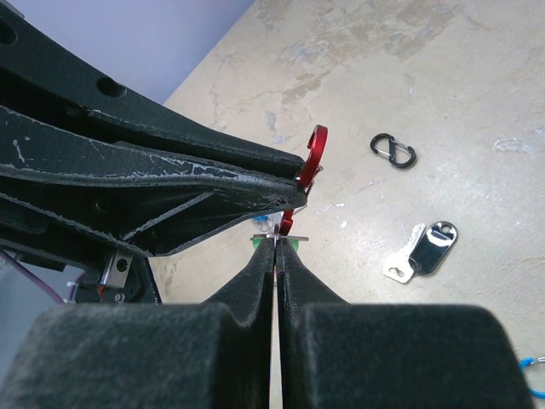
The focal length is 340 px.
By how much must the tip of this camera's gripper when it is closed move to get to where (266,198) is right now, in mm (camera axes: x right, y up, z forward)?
(-3, 20, -20)

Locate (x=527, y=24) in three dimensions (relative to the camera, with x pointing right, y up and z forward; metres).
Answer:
(0.229, 0.169, 0.304)

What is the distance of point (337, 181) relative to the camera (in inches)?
13.66

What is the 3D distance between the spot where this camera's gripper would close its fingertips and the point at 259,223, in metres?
0.234

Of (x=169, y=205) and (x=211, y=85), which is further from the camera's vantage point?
(x=211, y=85)

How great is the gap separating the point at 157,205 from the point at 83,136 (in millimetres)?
39

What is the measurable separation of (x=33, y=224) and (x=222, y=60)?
21.59 inches

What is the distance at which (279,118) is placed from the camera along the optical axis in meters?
0.441

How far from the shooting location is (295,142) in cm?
40.6

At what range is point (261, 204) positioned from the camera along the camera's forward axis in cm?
13.5

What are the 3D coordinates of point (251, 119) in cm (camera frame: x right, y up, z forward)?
(-3.7, 12.6, 47.2)

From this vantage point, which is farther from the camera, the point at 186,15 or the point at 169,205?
the point at 186,15

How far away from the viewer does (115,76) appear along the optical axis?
0.614 meters

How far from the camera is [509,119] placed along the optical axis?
27.7 centimetres

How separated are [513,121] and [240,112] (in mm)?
342

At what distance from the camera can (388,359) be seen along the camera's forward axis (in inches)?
1.23

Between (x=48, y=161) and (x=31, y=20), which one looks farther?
(x=31, y=20)

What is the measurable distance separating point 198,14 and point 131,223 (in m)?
0.611

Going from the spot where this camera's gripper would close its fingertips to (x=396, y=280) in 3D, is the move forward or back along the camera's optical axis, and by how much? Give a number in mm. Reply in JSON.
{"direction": "forward", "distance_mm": 125}

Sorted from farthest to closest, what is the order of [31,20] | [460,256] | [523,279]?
1. [31,20]
2. [460,256]
3. [523,279]

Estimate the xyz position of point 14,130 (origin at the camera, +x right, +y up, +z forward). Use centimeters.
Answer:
(-7.7, 2.3, 9.7)

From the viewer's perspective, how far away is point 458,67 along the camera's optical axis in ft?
1.063

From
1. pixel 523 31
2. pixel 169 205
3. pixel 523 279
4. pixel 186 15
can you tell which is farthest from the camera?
pixel 186 15

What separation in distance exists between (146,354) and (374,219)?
0.294 metres

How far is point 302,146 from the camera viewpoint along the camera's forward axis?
1.300 ft

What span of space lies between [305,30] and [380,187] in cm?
30.5

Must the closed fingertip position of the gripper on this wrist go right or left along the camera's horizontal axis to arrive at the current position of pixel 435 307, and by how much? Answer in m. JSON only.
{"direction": "right", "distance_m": 0.017}
